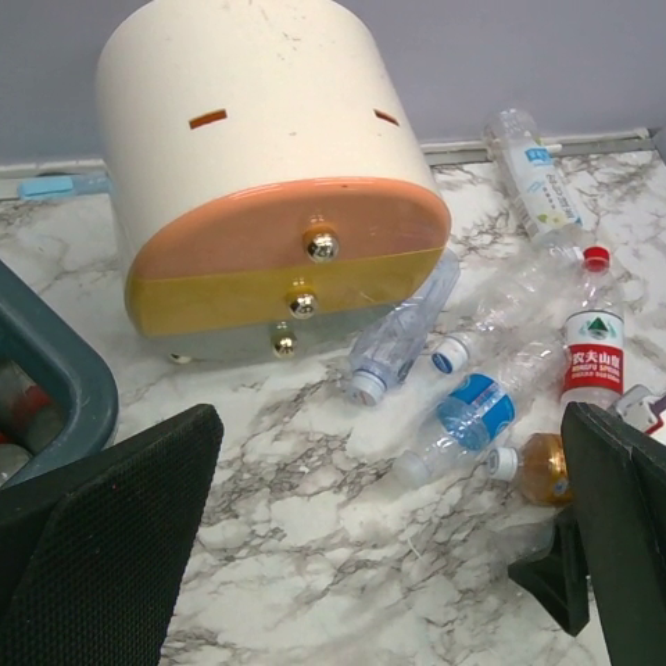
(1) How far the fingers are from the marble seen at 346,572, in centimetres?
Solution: That's about 40.0 centimetres.
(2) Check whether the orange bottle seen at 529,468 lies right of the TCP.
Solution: yes
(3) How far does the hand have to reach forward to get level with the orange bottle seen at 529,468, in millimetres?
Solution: The orange bottle seen at 529,468 is 184 millimetres ahead.
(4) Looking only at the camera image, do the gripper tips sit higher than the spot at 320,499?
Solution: Yes.
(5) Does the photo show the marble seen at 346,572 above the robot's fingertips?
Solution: No.
